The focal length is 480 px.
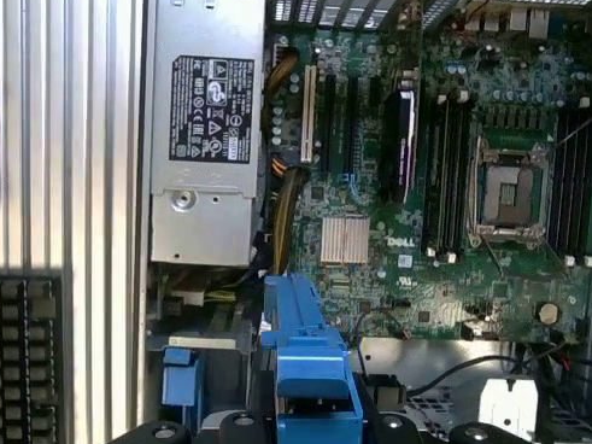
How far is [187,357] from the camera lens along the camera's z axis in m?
0.311

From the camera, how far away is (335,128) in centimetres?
45.0

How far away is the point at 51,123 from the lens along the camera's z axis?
1.484 ft

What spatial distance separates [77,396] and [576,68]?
588 mm

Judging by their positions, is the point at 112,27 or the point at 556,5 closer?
the point at 556,5

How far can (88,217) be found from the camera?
1.511 feet

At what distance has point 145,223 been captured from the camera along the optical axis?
29.1 centimetres

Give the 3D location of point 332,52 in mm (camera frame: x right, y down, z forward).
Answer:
(33, -157, 449)

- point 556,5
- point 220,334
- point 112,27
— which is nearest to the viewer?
point 220,334

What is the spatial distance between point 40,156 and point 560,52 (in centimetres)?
51.1

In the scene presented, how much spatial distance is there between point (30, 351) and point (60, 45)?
0.961 feet

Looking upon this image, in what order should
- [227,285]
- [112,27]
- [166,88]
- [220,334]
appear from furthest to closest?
[112,27] → [227,285] → [220,334] → [166,88]

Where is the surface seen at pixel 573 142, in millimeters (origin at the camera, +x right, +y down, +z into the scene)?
(265, -75, 469)

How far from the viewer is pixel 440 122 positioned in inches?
17.28

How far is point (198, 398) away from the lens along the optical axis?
0.349m

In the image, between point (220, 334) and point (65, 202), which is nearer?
point (220, 334)

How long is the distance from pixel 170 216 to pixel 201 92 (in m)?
0.080

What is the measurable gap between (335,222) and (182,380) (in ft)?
0.675

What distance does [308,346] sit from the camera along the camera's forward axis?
0.133 metres

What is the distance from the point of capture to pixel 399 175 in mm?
386

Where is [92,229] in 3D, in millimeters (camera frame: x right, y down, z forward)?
(-202, 8, 460)

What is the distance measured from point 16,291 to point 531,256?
490 mm

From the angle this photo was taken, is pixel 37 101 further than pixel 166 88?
Yes
